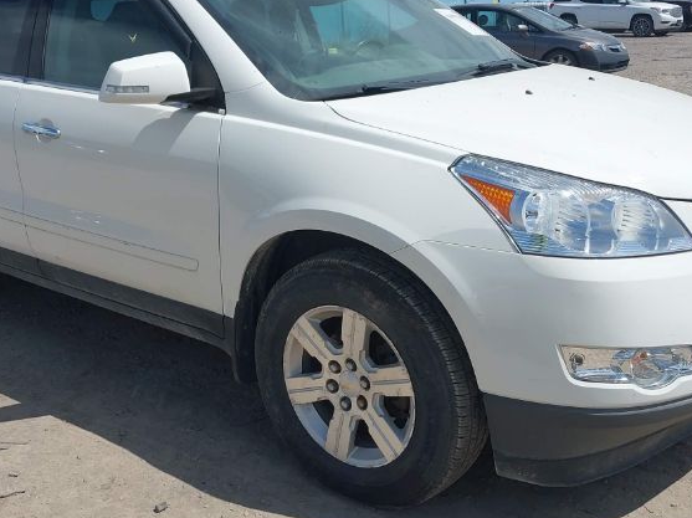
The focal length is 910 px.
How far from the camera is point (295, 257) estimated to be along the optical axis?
3301 mm

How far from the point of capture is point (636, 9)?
3040 centimetres

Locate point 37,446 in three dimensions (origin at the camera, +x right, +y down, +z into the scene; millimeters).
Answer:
(-1233, 750, 3625)

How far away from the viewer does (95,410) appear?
12.9ft

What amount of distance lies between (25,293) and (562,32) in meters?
14.9

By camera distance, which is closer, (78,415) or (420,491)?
(420,491)

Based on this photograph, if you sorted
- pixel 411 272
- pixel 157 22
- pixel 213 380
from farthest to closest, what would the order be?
pixel 213 380, pixel 157 22, pixel 411 272

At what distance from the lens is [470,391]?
280 centimetres

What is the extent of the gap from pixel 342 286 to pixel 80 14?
184cm

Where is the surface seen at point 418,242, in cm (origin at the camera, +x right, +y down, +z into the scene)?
(22, -5, 275)

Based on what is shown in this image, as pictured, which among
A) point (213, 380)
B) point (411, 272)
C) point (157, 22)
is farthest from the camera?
point (213, 380)

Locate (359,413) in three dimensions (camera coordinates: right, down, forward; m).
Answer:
(0.05, 0.52, 3.08)

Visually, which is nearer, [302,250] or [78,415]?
[302,250]

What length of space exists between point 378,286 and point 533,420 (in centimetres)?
61

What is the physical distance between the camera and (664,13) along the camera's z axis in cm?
3032

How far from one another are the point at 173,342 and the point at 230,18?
1864 millimetres

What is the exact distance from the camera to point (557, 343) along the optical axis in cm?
261

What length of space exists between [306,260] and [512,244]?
795 millimetres

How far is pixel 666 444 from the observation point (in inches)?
115

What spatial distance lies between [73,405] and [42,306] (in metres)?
1.43

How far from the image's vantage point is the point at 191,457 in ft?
11.6

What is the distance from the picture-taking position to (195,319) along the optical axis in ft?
11.7

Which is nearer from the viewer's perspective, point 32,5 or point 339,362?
point 339,362
